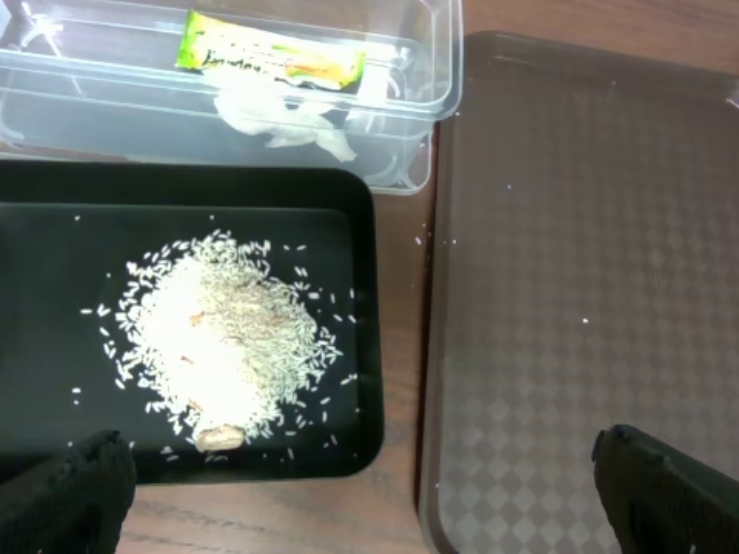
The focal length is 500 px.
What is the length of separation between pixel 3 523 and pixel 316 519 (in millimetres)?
256

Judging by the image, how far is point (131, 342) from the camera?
0.31 meters

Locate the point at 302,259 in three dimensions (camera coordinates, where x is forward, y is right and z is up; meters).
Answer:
(0.341, -0.046, 0.012)

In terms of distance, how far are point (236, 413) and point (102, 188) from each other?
0.17 meters

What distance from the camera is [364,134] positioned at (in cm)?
29.6

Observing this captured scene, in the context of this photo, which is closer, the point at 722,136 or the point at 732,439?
the point at 732,439

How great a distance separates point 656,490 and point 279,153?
0.972ft

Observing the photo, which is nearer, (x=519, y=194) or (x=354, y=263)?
(x=354, y=263)

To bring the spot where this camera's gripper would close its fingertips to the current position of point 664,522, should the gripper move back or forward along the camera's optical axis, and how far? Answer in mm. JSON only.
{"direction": "back", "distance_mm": 23}

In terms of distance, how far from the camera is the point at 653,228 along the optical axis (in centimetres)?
38.9

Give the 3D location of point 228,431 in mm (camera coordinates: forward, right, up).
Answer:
(298, -85, -93)

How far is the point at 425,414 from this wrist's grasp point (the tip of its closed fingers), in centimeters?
23.1

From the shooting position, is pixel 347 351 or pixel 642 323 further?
pixel 642 323

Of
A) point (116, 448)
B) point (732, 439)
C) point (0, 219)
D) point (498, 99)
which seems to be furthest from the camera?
point (498, 99)

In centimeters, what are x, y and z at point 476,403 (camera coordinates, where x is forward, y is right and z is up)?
(32.7, 7.0, -8.3)

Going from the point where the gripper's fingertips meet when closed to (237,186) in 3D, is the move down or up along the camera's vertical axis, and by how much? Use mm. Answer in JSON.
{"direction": "up", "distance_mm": 95}

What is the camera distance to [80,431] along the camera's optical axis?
28.9 centimetres

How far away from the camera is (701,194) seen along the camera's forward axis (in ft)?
1.33

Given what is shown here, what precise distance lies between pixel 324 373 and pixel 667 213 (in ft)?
0.97

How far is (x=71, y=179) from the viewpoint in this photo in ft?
1.03

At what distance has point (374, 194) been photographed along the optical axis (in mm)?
367

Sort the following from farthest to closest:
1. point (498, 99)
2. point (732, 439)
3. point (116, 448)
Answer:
point (498, 99), point (732, 439), point (116, 448)

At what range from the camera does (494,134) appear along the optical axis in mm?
396

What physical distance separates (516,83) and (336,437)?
1.032 ft

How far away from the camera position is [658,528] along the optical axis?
0.241 ft

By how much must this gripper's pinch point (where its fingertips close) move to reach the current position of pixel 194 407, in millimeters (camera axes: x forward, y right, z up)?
(204, -103, -45)

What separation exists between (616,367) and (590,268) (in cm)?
7.3
